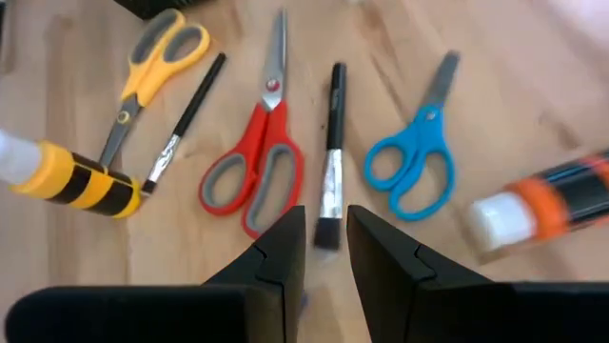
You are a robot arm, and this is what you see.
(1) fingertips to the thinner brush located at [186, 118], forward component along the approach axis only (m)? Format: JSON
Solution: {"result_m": 0.156}
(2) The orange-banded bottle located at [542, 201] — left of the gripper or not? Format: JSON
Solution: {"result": false}
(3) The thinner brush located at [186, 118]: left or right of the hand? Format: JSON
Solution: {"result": "left"}
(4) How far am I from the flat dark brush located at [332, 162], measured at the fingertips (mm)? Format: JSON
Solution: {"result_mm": 104}
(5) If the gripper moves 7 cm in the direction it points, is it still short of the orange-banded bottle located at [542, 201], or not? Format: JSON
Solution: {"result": false}
